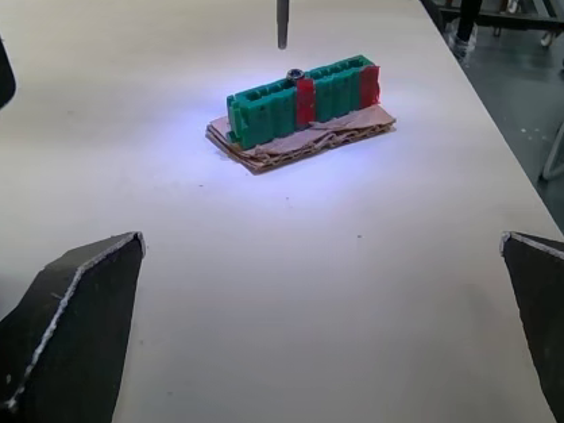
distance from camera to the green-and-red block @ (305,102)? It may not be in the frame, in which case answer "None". 16.0 centimetres
